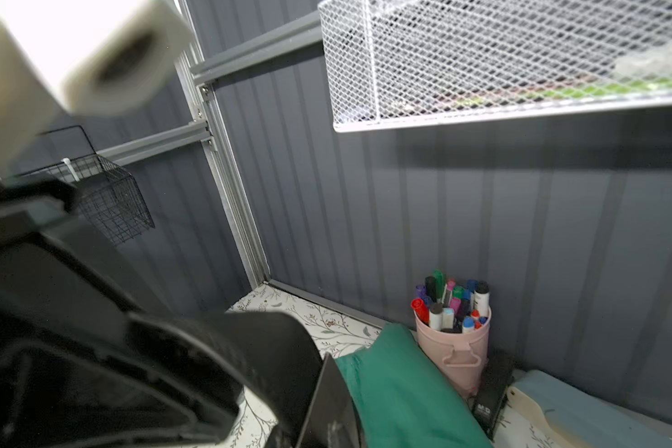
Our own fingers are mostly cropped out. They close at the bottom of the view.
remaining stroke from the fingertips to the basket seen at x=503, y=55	7.8 inches
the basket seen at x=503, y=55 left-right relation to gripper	Right
